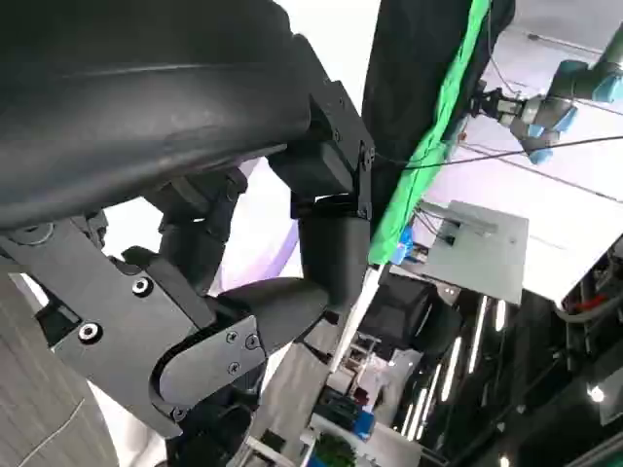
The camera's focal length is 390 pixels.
Between the surface at (457,428) and the surface at (57,441), which is nearer the lens? -> The surface at (57,441).
Could you figure out which of the surface at (238,254) and the surface at (599,282) is farther away? -> The surface at (599,282).
Distance of the surface at (555,52) from camera < 3 meters? (yes/no) -> Yes.
Give me the depth of the surface at (493,188). (Unit: meters) -> Approximately 2.21 meters.
What depth does the camera see the surface at (598,175) at in meters? -> Approximately 1.93 meters.
